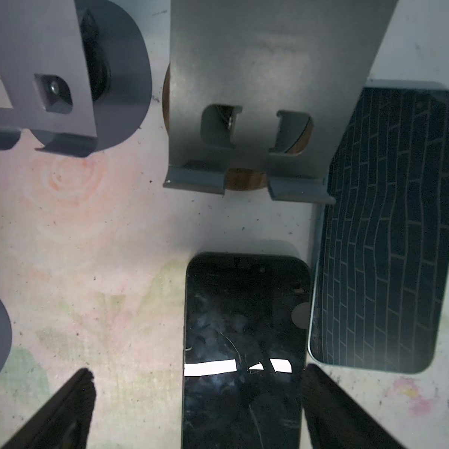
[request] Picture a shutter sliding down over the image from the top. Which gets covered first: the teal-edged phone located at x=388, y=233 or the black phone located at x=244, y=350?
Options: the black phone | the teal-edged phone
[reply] the teal-edged phone
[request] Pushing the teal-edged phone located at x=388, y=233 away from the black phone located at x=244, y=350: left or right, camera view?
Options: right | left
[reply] right
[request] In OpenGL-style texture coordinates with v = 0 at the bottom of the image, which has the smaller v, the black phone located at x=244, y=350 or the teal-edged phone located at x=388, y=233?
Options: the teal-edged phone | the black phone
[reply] the black phone
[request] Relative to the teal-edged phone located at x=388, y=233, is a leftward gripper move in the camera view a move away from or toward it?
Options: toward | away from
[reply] away from
